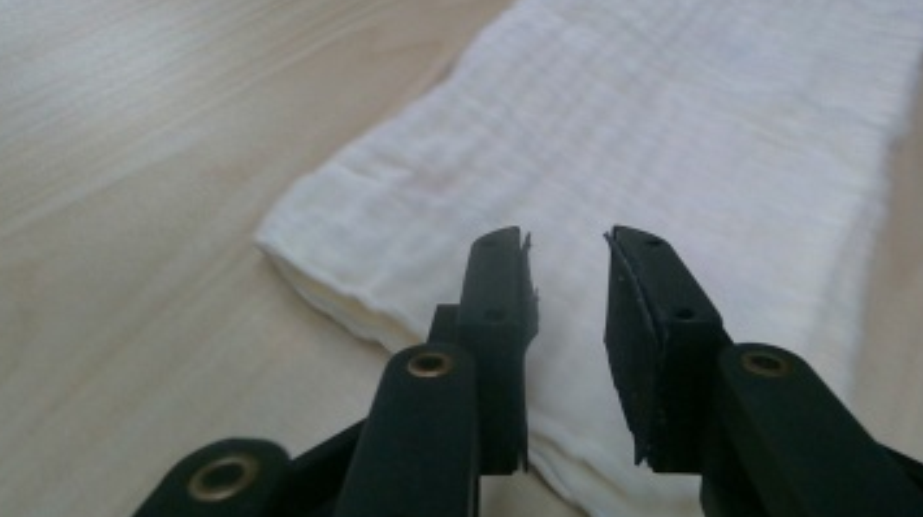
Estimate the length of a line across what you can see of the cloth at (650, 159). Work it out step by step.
True size: about 16.0 cm
Opposite edges: (491, 25), (860, 337)
Size in the image = sqrt((860 - 491)^2 + (337 - 25)^2) = 483 px
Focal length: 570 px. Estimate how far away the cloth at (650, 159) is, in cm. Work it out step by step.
Distance from the camera = focal length * true size / size in the image = 570 * 16.0 / 483 = 18.9 cm
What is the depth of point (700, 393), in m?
0.07
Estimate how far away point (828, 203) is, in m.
0.18
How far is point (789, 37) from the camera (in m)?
0.23
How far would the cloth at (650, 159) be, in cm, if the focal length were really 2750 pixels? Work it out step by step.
Distance from the camera = focal length * true size / size in the image = 2750 * 16.0 / 483 = 91.1 cm
